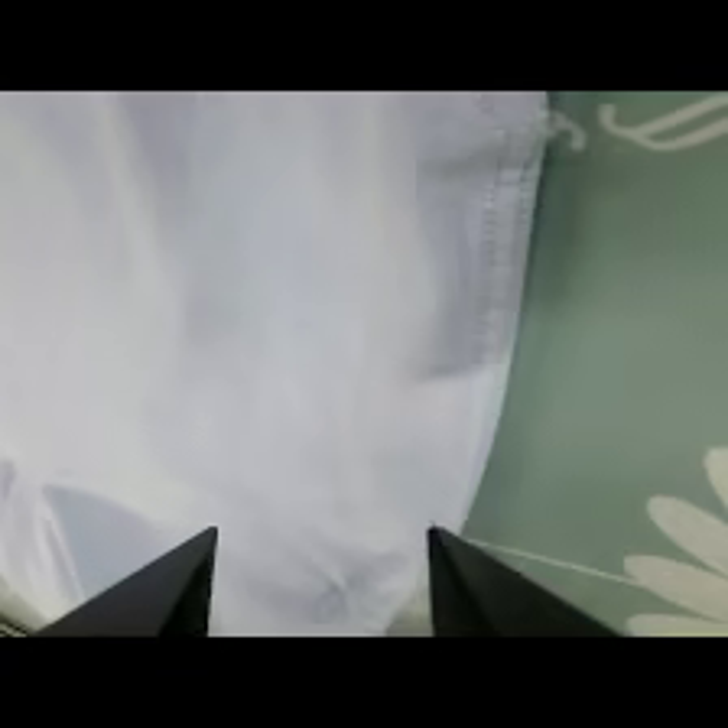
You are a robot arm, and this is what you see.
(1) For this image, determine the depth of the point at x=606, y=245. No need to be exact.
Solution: Around 0.17 m.
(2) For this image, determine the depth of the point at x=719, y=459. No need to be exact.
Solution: Around 0.18 m.
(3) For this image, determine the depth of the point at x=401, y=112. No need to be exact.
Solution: Around 0.18 m.
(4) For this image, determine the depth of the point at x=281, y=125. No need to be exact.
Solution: Around 0.20 m.
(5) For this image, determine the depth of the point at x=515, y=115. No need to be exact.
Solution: Around 0.16 m.
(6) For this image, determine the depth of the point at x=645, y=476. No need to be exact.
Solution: Around 0.19 m.
